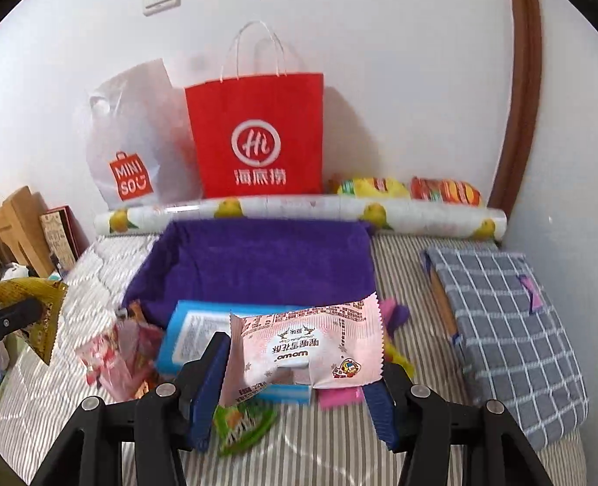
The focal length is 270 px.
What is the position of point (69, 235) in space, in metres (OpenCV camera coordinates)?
(-0.756, -0.049, 0.648)

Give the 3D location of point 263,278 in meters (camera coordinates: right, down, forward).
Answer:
(-0.052, 0.052, 0.388)

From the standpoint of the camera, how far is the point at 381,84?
46.1cm

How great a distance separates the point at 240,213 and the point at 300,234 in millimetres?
109

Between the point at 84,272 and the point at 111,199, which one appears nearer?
the point at 84,272

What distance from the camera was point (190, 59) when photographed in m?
0.43

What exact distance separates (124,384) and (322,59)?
0.62m

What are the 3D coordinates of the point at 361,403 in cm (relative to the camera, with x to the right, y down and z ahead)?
(6.7, 16.7, 24.2)

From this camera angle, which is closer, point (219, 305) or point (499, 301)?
point (219, 305)

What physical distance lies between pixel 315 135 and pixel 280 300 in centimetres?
27.0

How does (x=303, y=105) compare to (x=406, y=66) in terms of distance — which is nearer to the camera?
(x=303, y=105)

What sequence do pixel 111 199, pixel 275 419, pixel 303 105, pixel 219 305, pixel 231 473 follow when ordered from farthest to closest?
pixel 111 199 > pixel 303 105 > pixel 219 305 > pixel 275 419 > pixel 231 473

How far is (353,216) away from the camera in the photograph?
44.4 centimetres

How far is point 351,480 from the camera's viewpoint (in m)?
0.17

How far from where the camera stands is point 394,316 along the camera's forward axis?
28.4 cm

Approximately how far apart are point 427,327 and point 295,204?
282mm

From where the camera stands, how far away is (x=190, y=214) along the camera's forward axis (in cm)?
45.6

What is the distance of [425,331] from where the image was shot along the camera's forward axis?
31.1cm

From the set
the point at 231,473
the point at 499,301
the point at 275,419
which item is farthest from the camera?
the point at 499,301

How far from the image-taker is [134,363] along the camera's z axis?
0.22 meters

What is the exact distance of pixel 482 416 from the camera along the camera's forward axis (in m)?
0.05

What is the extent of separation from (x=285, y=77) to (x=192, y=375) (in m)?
0.42

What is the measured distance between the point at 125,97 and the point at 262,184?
0.30 m
